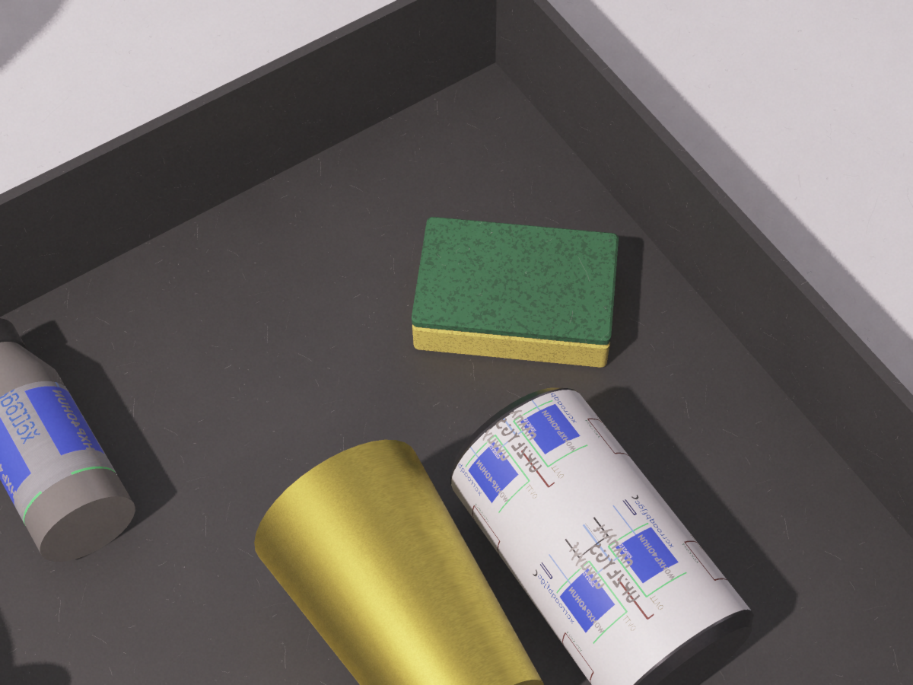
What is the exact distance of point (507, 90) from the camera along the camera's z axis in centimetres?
73.4

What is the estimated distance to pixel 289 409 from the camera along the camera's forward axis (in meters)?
0.643

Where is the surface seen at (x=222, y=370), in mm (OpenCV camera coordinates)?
(-107, 13, 654)

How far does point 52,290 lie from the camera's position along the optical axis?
2.221 ft

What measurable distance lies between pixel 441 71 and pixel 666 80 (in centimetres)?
11.7

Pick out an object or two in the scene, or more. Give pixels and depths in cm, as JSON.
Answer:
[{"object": "can", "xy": [597, 546], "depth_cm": 53.9}]

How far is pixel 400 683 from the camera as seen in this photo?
515mm

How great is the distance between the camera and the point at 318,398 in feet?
2.119

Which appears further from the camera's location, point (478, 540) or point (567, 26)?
point (567, 26)

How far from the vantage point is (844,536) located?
60.9cm

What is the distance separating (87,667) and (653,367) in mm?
277

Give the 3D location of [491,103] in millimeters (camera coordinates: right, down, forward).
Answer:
(18, -122, 730)

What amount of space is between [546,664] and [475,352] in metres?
0.147

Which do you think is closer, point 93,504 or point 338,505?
point 338,505

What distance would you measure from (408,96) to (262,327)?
146 mm

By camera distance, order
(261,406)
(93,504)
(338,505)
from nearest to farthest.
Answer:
(338,505) < (93,504) < (261,406)

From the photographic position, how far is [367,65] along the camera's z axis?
68.5 centimetres

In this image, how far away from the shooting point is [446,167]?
0.710 metres
